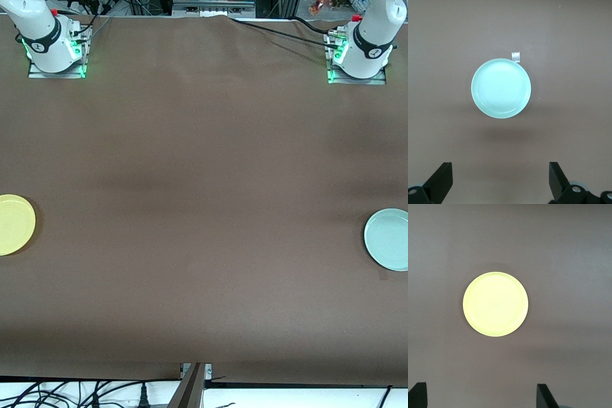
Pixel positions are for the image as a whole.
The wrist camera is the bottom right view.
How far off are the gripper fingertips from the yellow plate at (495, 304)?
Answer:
39.5 cm
